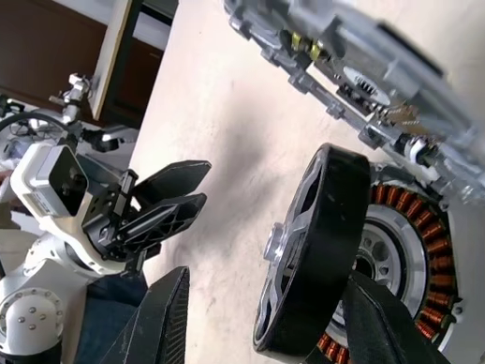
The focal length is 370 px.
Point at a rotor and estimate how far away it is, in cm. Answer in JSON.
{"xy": [311, 254], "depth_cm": 9.2}
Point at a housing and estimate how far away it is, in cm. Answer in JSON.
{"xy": [478, 283], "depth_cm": 12.5}
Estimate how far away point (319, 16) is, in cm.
8.7
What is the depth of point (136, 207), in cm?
29.9
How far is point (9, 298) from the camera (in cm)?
29.6
